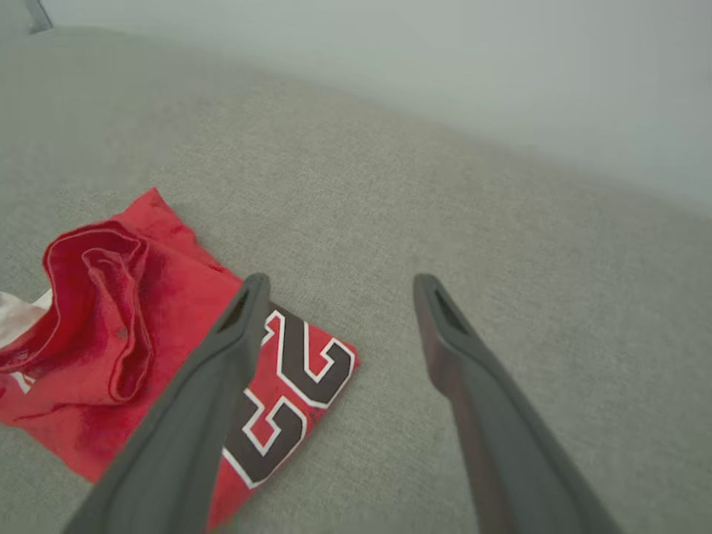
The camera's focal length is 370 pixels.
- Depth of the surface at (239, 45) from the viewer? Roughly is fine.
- The camera is separated from the surface at (239, 45) by 62 centimeters.
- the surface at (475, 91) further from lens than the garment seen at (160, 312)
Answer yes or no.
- yes
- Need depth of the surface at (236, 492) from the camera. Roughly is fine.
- The surface at (236, 492) is at a depth of 17 centimeters.
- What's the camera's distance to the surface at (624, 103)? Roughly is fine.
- The surface at (624, 103) has a depth from the camera of 44 centimeters.
